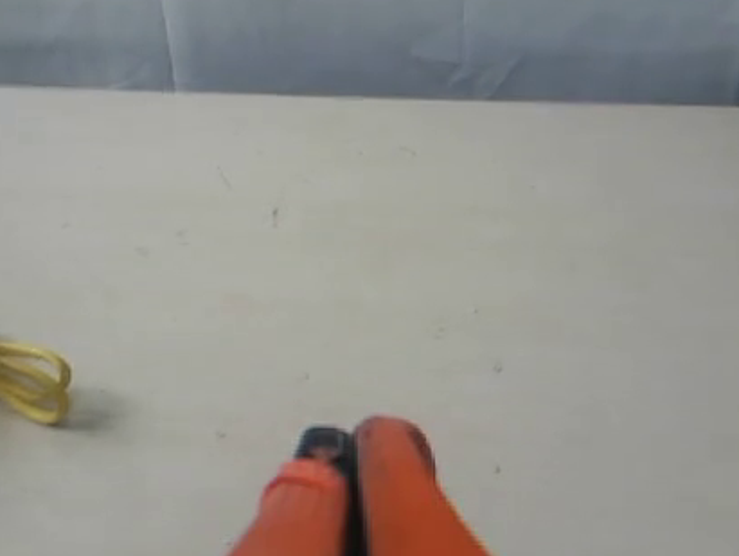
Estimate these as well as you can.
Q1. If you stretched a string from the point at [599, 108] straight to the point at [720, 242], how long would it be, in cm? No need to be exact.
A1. Roughly 19 centimetres.

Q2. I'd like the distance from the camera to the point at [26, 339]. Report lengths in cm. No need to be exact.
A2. Depth: 43 centimetres.

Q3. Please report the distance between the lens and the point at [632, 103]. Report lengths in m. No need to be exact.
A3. About 0.75 metres from the camera.

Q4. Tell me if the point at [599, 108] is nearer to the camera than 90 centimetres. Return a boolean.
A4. true

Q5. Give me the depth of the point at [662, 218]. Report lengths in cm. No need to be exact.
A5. Looks like 54 centimetres.

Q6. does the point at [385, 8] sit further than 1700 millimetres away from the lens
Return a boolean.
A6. false

